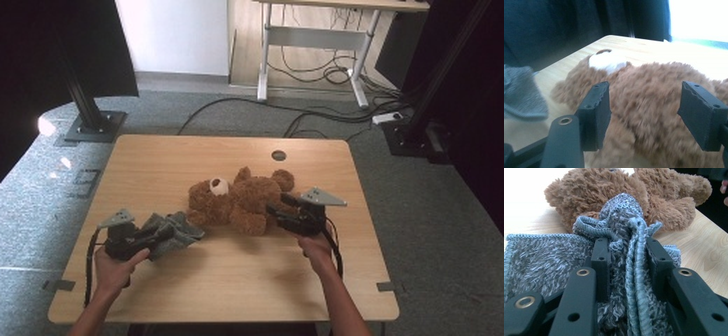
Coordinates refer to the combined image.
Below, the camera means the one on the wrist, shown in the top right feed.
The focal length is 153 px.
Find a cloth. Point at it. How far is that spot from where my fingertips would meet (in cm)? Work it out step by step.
Where the fingertips would meet: at (644, 92), depth ≈ 11.2 cm
Cloth: at (512, 91), depth ≈ 23.4 cm
Forward = object depth − fingertip depth = 23.4 − 11.2 = 12.2 cm
Right of the fingertips ≈ -19.5 cm
Down from the fingertips ≈ 0.5 cm
Distance = √(forward² + right² + down²) = √(12.2² + (-19.5)² + 0.5²) = 23.0 cm
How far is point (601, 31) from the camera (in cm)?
141.8
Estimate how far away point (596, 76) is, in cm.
22.9
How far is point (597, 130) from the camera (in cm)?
7.1
